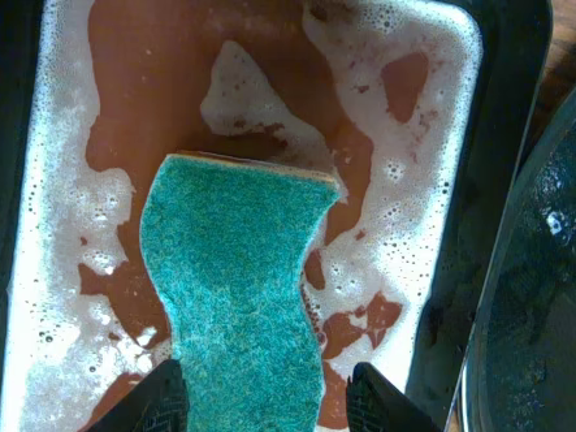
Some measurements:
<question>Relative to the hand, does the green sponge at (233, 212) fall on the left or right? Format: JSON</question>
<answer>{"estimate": "left"}</answer>
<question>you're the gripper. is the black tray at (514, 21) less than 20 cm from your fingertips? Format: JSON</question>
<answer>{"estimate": true}</answer>
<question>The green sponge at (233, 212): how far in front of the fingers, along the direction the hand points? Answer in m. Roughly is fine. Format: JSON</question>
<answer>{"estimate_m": 0.07}</answer>
